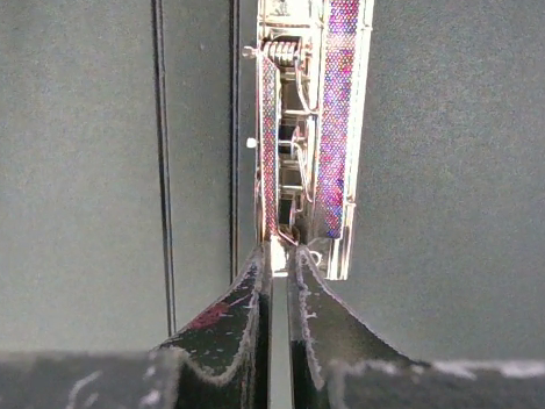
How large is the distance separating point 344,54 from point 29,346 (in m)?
0.144

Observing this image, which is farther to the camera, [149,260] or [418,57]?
[149,260]

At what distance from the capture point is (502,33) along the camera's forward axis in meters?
0.129

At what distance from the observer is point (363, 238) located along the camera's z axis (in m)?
0.155

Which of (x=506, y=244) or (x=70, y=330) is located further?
(x=70, y=330)

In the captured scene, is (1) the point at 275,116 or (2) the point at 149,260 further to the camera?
(2) the point at 149,260

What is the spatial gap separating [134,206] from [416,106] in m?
0.088

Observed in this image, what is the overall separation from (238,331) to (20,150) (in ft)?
0.330

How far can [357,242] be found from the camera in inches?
6.11

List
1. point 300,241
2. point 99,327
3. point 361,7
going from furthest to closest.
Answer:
point 99,327, point 300,241, point 361,7

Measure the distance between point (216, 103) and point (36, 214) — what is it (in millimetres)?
67

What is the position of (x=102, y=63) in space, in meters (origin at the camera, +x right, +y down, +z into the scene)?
(-0.046, -0.039, 0.138)

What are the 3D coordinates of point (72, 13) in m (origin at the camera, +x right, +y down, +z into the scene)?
(-0.053, -0.051, 0.133)

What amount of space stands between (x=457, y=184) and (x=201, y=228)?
0.256 ft

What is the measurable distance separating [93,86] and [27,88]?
0.062 ft

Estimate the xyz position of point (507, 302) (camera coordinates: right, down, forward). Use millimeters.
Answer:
(77, 32, 161)

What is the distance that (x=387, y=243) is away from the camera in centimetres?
15.5

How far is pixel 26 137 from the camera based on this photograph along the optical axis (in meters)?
0.147

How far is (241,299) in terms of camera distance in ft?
0.331

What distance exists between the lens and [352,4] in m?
0.121

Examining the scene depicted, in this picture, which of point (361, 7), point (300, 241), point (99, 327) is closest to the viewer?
point (361, 7)

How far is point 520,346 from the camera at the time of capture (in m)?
0.168

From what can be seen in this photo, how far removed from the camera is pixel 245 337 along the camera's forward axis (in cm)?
8.2
